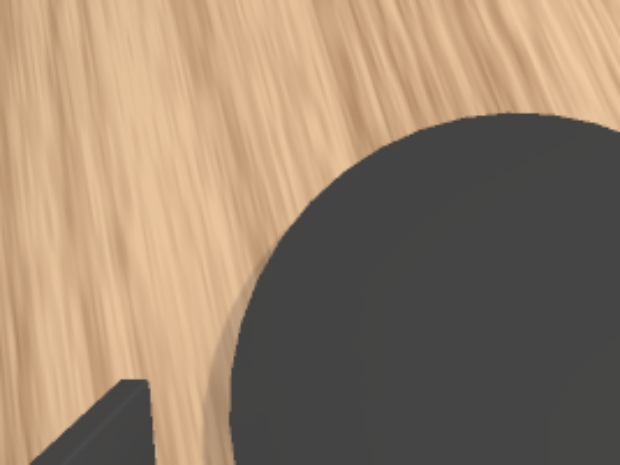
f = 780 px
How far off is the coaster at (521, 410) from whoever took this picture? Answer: Around 12.1 centimetres
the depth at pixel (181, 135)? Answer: Around 16.0 centimetres
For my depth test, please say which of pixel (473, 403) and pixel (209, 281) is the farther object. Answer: Pixel (209, 281)
